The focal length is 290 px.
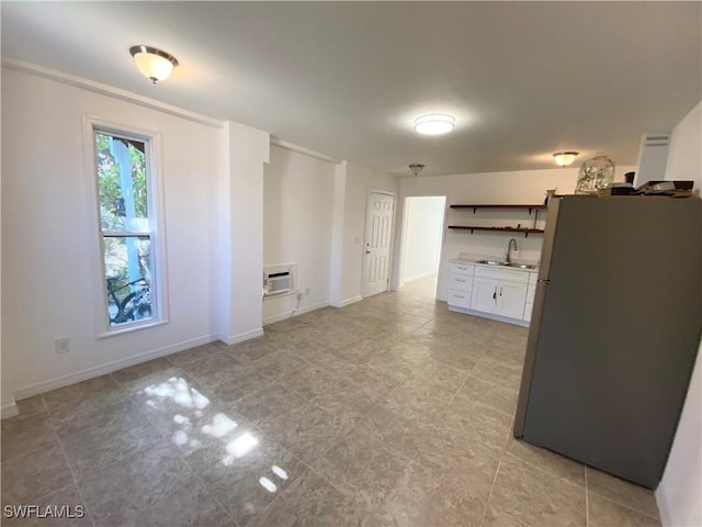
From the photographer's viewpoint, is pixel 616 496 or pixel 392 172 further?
pixel 392 172

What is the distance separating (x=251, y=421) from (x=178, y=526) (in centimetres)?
73

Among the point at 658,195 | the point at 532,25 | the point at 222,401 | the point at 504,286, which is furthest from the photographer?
the point at 504,286

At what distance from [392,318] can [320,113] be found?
9.82 feet

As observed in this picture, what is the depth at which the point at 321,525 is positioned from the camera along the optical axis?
140cm

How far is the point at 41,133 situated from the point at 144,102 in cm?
74

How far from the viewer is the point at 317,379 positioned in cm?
267

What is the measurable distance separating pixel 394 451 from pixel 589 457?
1.23m

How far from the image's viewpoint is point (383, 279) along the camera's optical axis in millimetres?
6047

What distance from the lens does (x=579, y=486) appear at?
1.71 metres

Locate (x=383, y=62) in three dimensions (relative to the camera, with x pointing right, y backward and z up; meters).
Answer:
(0.19, -1.71, 1.18)

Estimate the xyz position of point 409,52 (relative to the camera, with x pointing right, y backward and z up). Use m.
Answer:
(0.32, -1.60, 1.16)

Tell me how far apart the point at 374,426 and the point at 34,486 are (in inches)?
75.4

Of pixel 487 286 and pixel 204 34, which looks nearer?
pixel 204 34

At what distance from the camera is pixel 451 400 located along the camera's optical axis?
246 cm

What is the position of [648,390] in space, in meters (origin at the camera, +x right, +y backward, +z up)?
(1.70, -1.66, -0.72)

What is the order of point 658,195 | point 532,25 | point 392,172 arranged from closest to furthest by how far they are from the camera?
point 532,25
point 658,195
point 392,172

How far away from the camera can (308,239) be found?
175 inches

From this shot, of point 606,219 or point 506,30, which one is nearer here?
point 506,30

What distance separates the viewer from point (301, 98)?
2.28 meters

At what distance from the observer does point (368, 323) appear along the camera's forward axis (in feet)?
13.8

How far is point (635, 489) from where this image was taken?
5.65 ft

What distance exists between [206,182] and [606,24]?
3160 millimetres
